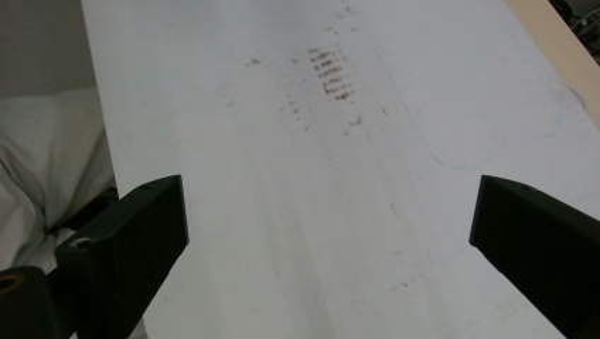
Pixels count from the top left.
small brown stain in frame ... yes
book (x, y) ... not found
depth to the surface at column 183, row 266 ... 26.6 cm
